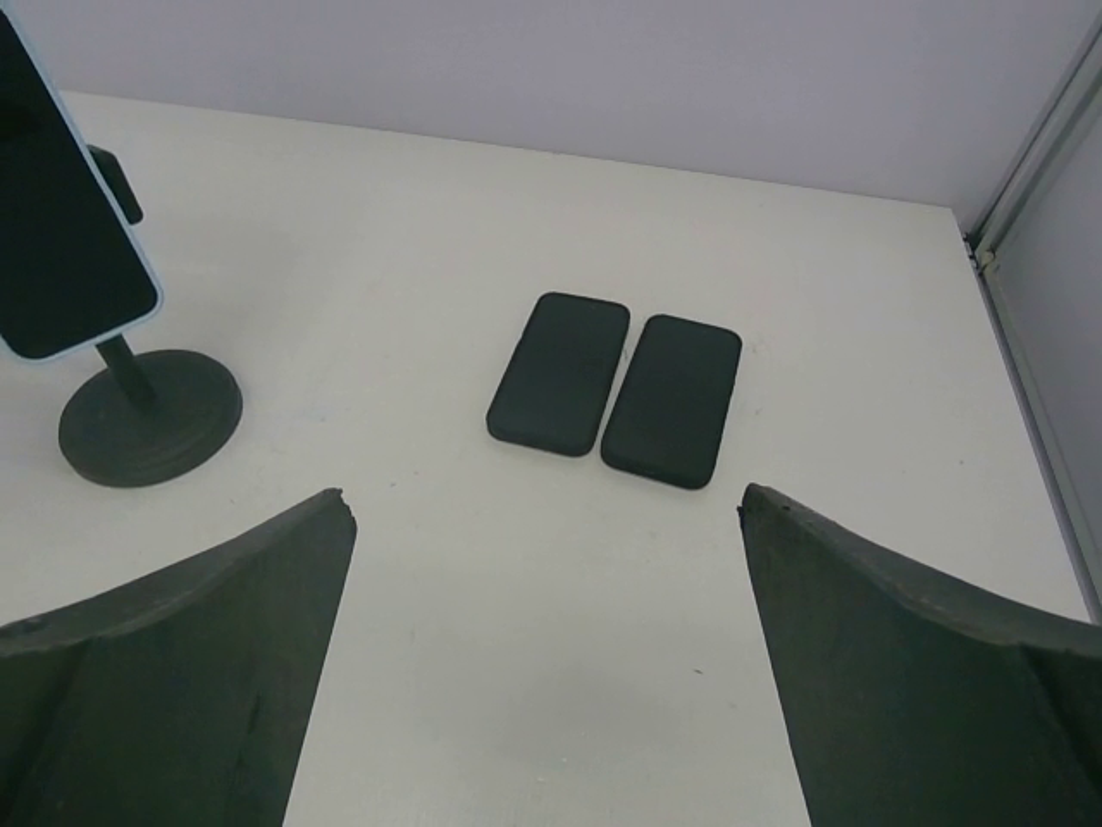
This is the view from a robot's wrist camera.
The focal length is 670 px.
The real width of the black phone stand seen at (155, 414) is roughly 11 centimetres.
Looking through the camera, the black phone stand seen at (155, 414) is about 44 centimetres away.
